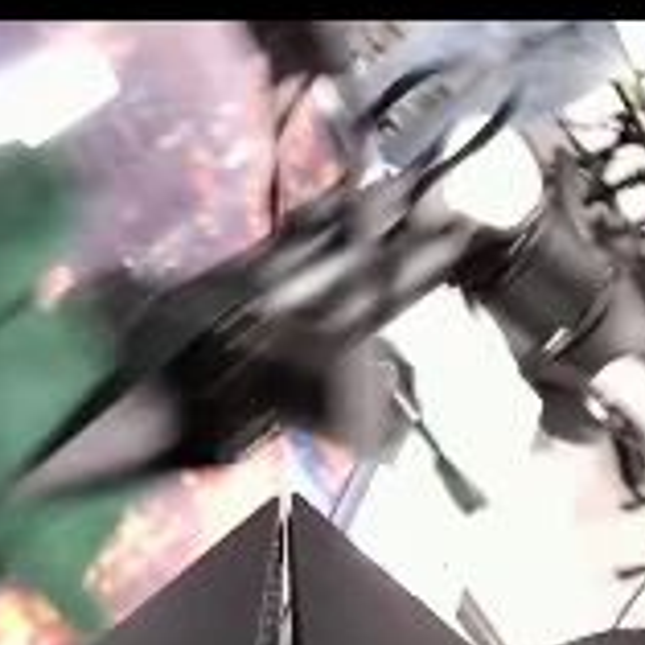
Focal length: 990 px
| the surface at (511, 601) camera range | 99.6 centimeters |
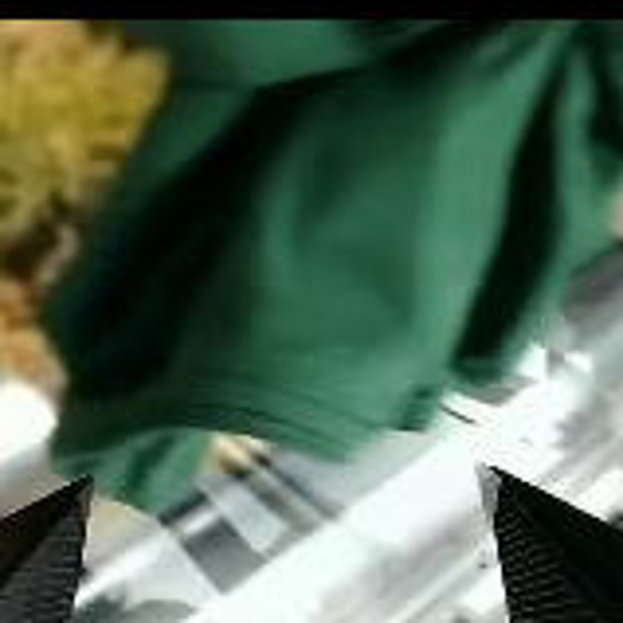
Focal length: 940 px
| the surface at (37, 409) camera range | 23.3 centimeters |
